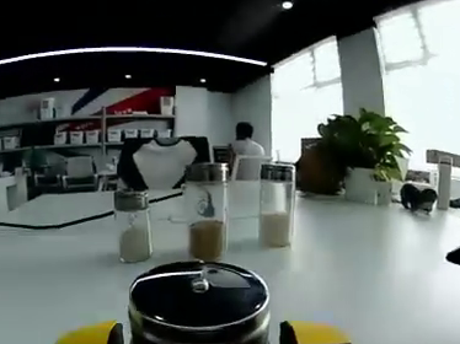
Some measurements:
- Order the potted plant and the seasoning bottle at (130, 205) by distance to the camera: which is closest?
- the seasoning bottle
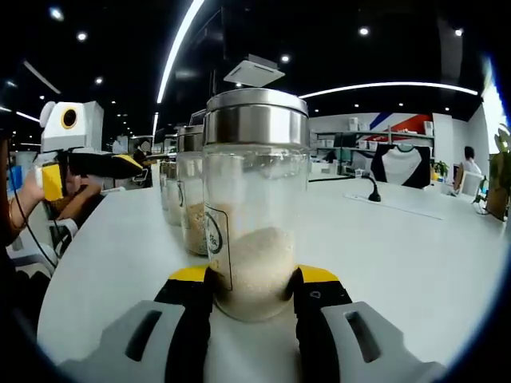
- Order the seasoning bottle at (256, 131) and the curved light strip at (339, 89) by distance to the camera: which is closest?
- the seasoning bottle
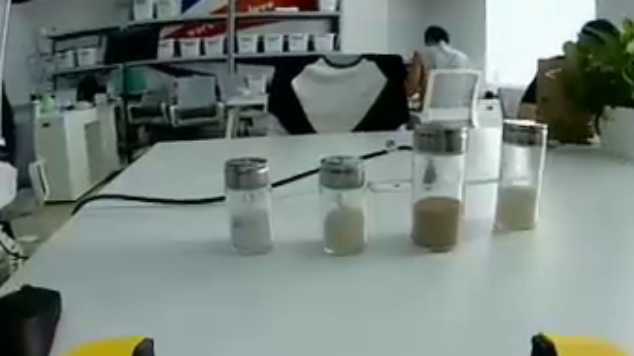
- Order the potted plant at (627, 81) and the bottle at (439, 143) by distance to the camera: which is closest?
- the bottle
